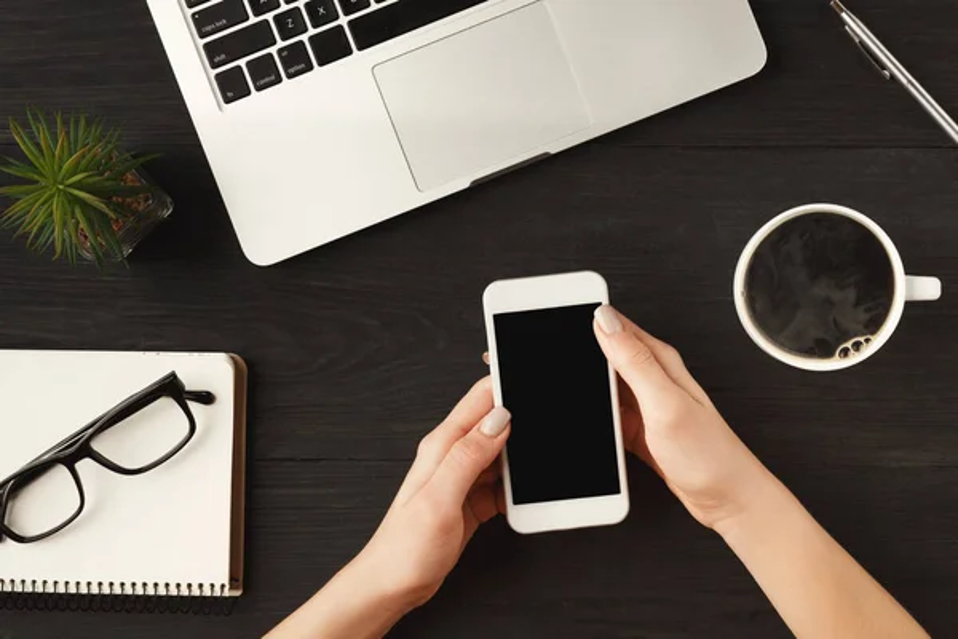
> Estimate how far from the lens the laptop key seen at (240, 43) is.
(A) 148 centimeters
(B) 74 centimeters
B
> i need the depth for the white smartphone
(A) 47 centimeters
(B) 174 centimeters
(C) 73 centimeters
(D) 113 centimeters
C
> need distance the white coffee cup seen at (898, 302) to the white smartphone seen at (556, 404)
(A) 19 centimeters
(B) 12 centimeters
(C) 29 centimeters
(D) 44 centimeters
A
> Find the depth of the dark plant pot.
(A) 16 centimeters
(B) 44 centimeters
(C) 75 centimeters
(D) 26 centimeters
C
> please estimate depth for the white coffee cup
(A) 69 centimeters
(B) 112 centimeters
A
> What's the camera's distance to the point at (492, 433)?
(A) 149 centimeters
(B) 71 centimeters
B
